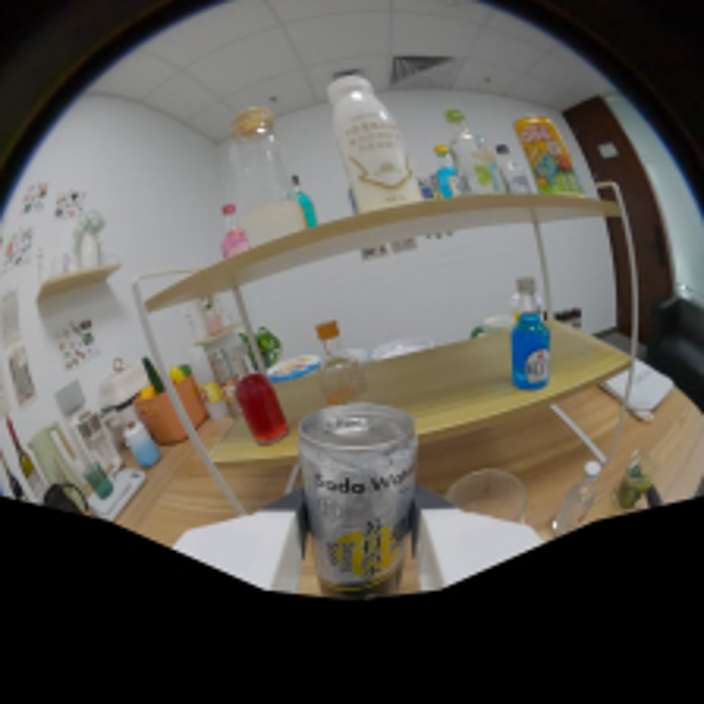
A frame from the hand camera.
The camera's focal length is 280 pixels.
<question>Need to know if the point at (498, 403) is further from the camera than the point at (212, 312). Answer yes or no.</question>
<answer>no</answer>
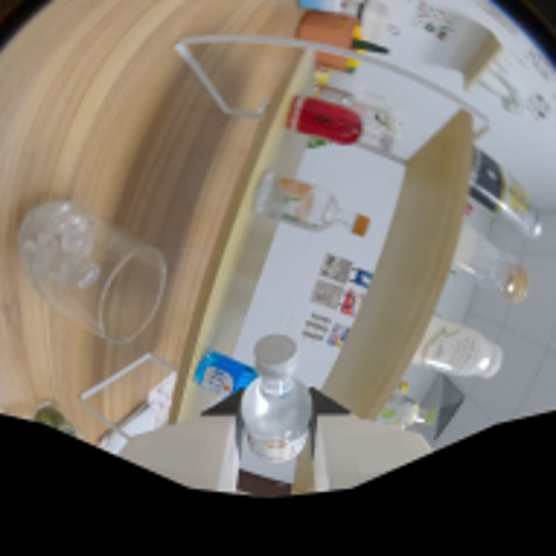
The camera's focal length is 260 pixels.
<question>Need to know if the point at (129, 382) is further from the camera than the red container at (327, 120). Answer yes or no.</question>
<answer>yes</answer>
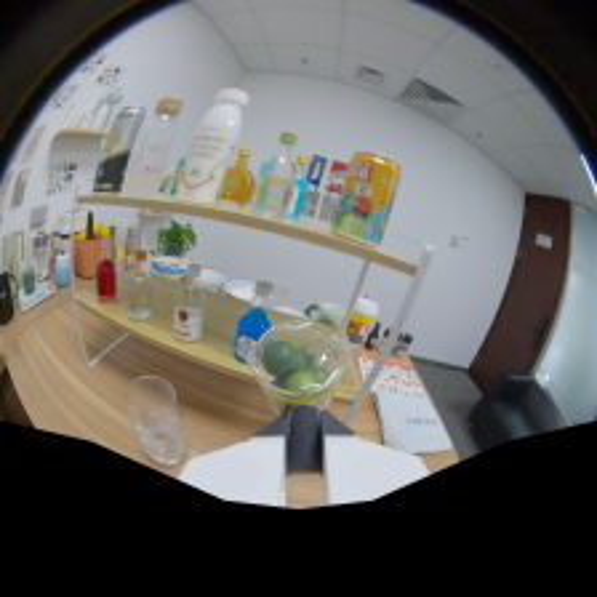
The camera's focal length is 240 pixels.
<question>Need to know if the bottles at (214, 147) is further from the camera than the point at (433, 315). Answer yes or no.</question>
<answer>no</answer>
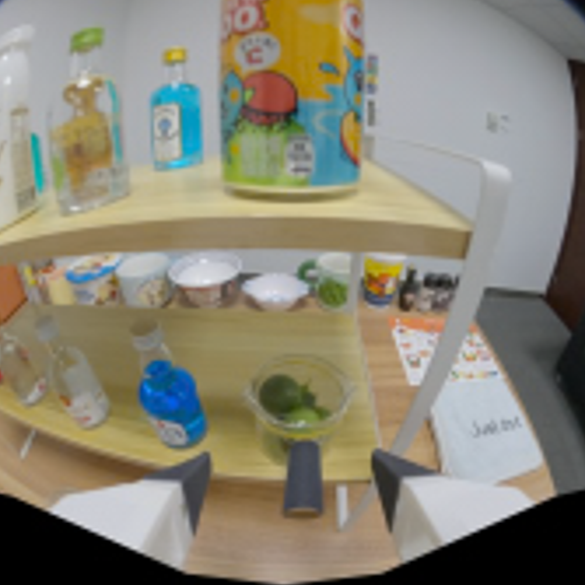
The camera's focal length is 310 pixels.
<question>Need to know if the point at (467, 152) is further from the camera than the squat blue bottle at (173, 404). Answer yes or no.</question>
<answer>yes</answer>
